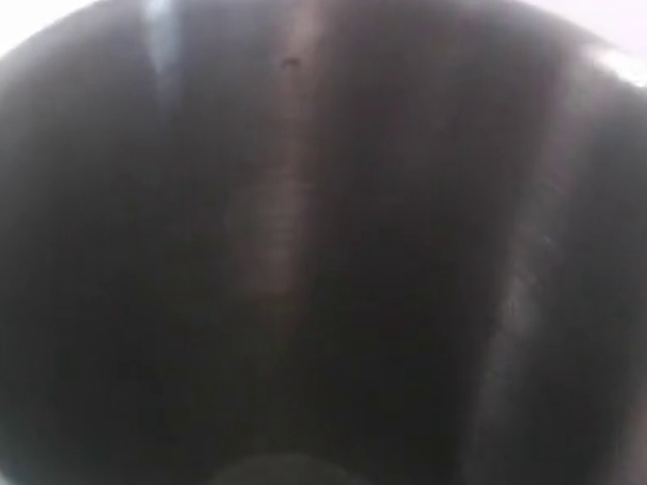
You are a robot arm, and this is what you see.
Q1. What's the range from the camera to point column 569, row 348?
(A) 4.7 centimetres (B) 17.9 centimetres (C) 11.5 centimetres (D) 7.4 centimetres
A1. C

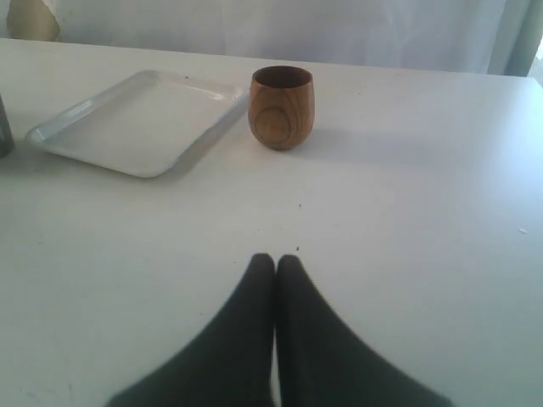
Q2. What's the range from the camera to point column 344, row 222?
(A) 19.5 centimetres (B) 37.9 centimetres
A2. B

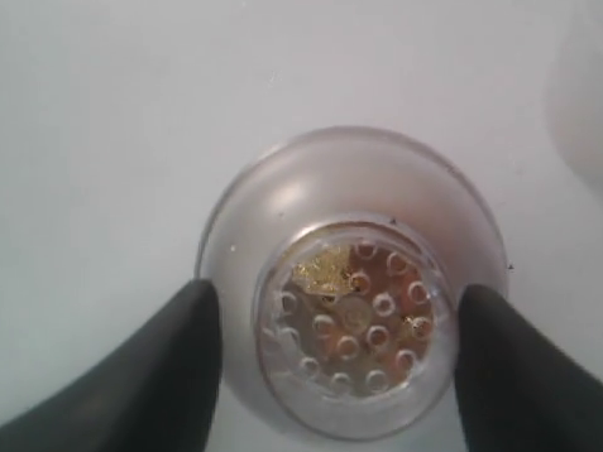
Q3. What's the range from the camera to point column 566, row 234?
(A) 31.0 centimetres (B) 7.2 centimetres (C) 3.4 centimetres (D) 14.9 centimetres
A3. A

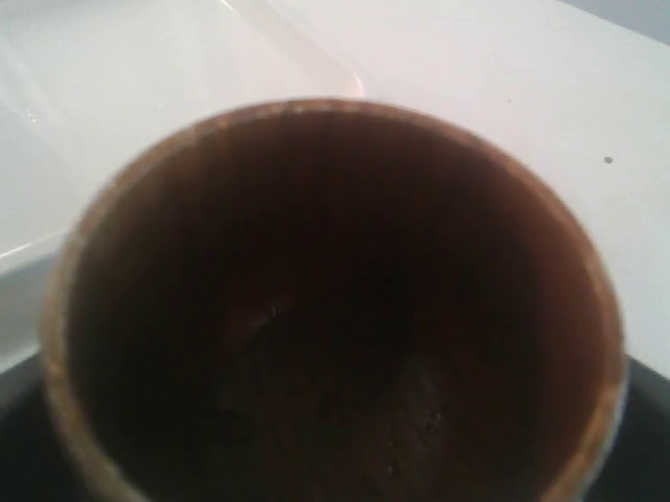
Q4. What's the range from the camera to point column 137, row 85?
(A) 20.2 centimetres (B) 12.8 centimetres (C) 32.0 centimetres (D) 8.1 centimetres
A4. A

